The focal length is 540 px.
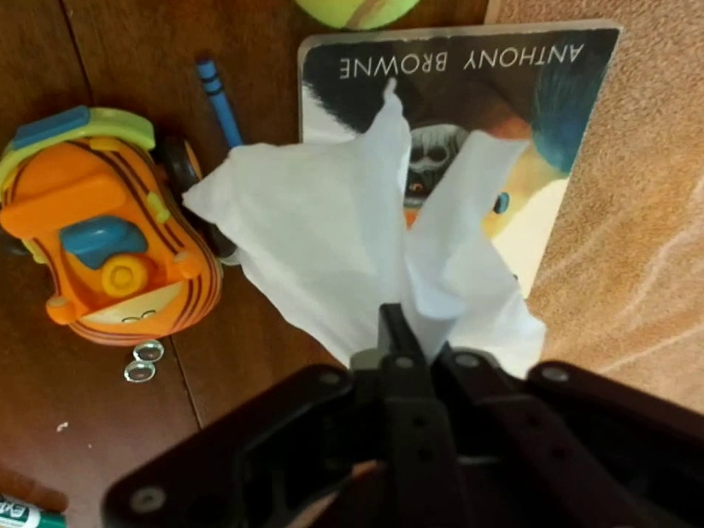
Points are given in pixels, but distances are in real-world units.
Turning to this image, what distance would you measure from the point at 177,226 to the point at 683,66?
0.298 m

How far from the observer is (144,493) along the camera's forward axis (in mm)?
83

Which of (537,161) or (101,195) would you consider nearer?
(101,195)

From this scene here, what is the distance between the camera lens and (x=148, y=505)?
8.1cm

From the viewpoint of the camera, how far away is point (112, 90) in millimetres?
239

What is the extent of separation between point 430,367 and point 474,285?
0.102 feet

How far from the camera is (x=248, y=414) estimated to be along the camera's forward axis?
4.14 inches

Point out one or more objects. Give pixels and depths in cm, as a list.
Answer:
- toy car (110, 235): 22.9 cm

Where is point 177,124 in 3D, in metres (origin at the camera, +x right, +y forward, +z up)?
(-0.085, 0.258, 0.068)

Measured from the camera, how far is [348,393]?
118mm

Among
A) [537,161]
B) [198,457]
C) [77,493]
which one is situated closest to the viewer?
[198,457]

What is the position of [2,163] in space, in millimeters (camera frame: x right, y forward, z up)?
(-148, 218, 43)

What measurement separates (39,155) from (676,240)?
43.0cm

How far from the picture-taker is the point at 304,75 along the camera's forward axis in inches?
10.01

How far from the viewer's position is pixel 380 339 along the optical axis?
15.8 centimetres

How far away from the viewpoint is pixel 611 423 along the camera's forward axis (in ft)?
0.365

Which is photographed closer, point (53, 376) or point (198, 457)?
point (198, 457)

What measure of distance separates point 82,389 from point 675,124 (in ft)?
1.380
